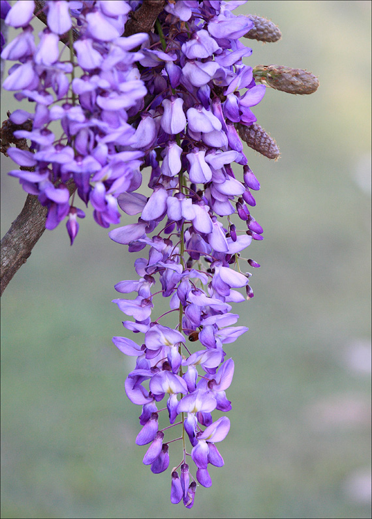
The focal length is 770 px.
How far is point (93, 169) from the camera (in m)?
0.35
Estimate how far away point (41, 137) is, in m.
0.35
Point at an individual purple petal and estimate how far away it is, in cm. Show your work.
Position in the image: (230, 27)
Edge pixels: (208, 29), (253, 25)
Span in the image = √((253 - 208)² + (29 - 25)²) = 45 px
True span ≈ 2.4 cm
Distance from the camera = focal length × true span / span in the image = 770 × 2.4 / 45 = 41.1 cm
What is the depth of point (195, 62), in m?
0.41
